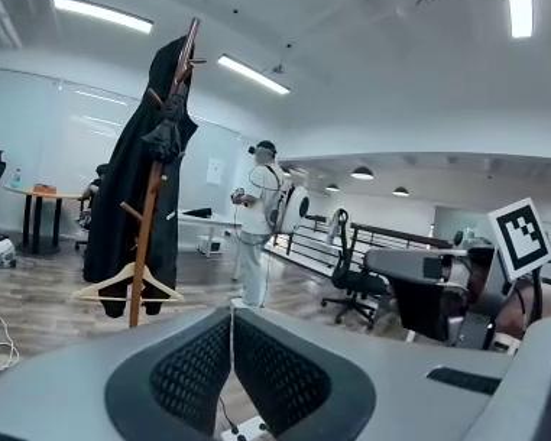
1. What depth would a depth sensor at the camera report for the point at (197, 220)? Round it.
around 237 cm
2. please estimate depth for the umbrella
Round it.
around 57 cm
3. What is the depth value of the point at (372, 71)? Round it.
around 318 cm
